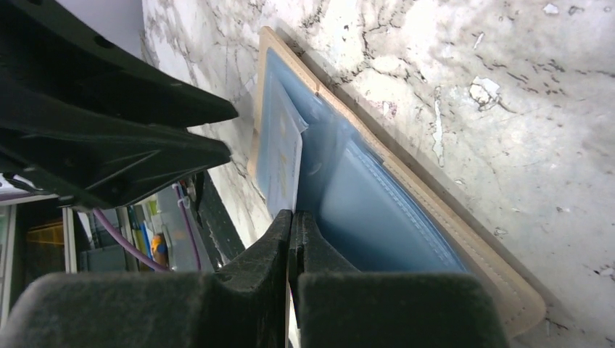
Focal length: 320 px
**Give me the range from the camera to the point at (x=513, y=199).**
I'd say 8.1 centimetres.

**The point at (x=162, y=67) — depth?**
The depth is 46.6 centimetres.

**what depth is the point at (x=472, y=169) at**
The camera is 8.8 centimetres from the point at (x=472, y=169).

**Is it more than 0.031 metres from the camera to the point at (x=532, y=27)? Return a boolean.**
true

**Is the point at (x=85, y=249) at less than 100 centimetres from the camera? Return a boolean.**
false

